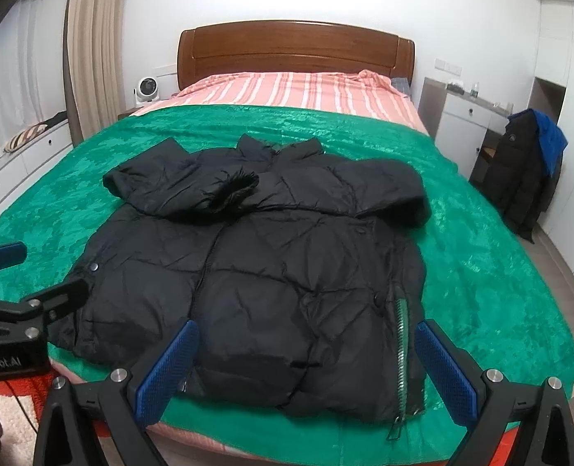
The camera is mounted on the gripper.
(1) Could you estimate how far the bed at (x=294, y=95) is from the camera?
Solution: approximately 1.39 meters
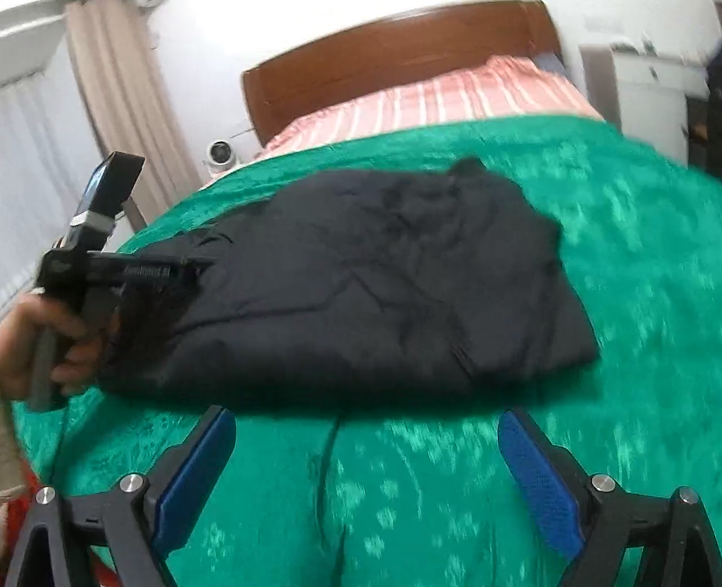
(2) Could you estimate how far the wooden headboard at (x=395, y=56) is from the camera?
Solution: approximately 1.59 meters
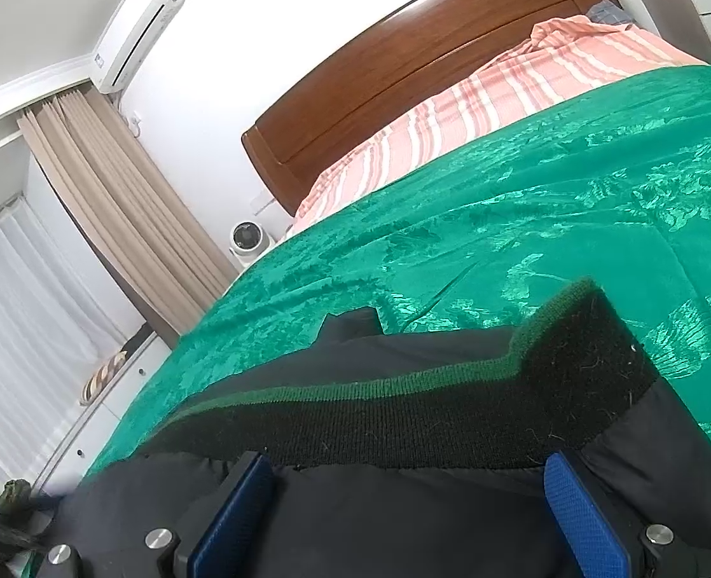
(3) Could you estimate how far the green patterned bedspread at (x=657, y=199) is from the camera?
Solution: approximately 0.20 meters
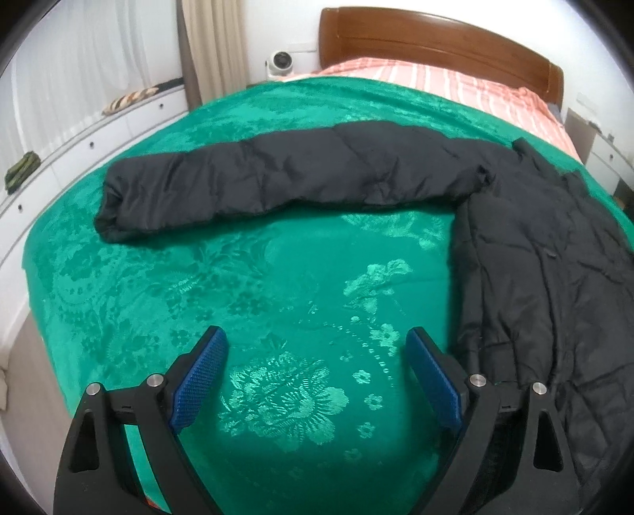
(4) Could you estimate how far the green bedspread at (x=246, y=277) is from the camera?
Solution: approximately 0.17 meters
